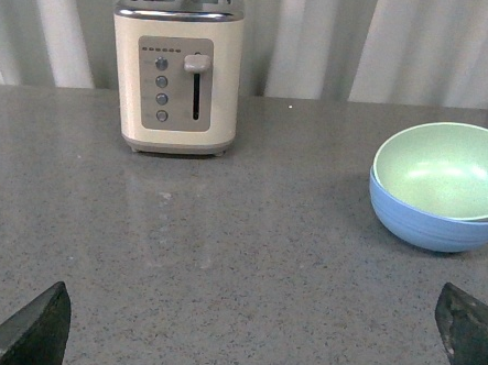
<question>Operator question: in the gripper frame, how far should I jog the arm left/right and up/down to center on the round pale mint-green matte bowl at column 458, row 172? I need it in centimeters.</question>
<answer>25.3 cm to the right, then 12.7 cm down.</answer>
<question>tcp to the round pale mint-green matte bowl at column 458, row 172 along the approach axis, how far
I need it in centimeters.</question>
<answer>33.4 cm.</answer>
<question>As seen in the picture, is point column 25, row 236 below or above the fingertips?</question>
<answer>Above.</answer>
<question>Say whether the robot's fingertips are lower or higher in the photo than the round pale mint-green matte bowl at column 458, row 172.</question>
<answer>Lower.</answer>
